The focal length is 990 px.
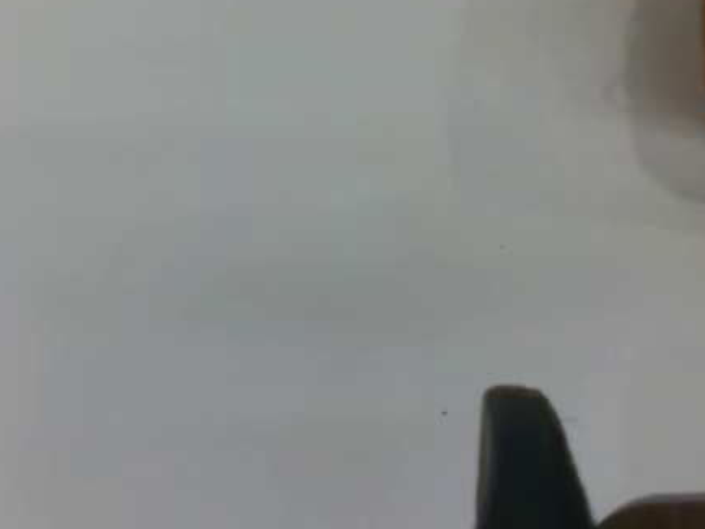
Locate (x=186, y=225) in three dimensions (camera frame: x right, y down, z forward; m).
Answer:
(-0.086, -0.020, 0.517)

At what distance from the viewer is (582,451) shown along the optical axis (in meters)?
0.468

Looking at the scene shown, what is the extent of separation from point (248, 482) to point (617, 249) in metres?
0.220

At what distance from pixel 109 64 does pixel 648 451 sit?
1.151 ft

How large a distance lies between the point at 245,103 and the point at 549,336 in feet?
0.683

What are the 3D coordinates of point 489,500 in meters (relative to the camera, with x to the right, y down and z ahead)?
(0.013, 0.023, 0.100)

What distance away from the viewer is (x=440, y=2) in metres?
0.583

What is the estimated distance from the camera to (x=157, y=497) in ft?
1.494

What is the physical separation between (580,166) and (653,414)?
0.453 feet

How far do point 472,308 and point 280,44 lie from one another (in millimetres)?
192

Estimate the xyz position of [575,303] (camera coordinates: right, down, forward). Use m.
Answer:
(0.112, 0.019, 0.502)

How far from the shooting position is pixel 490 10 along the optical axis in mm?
581

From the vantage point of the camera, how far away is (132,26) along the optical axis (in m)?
0.571

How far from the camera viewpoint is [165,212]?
1.706ft

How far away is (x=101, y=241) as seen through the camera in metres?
0.512

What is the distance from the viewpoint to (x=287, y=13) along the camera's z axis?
57.7 cm

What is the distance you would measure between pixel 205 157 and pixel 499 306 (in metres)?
0.175

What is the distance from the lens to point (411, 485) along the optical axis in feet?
1.506
